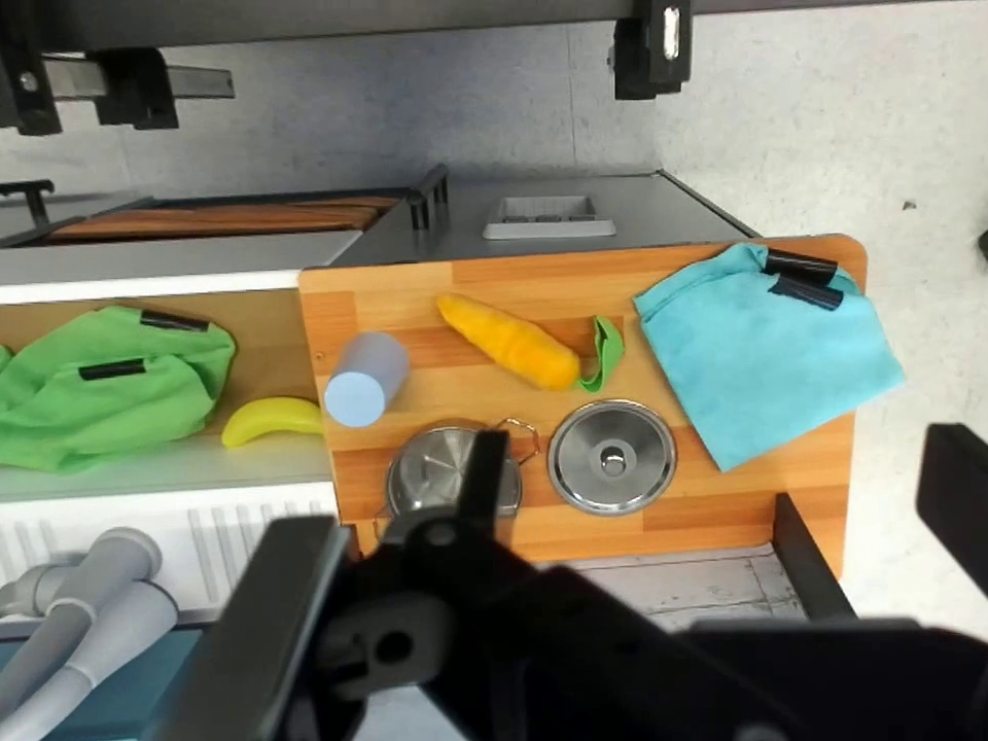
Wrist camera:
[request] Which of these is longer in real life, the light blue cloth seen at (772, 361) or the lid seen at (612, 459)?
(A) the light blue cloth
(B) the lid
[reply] A
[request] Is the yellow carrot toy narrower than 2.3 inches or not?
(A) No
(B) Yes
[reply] B
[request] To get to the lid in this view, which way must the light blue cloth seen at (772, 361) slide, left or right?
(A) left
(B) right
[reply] A
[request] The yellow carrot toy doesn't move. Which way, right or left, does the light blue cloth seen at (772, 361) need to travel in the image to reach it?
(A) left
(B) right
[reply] A
